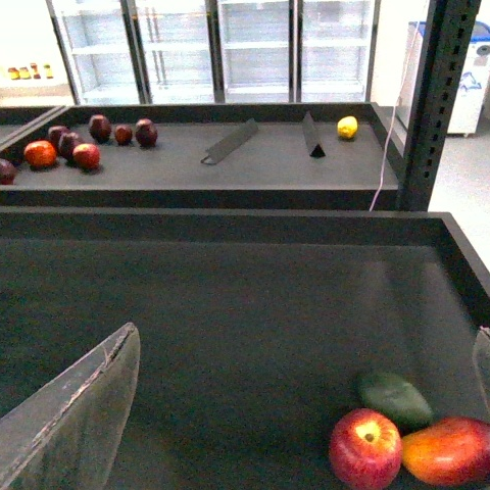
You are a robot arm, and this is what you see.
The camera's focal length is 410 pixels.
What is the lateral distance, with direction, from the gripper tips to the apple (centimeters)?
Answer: right 8.9 cm
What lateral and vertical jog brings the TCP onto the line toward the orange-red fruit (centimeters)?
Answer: right 18.7 cm, down 33.5 cm
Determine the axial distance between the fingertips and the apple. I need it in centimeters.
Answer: 18.7 cm
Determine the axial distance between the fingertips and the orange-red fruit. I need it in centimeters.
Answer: 19.4 cm
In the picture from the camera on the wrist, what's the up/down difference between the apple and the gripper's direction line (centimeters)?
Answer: down 32.5 cm
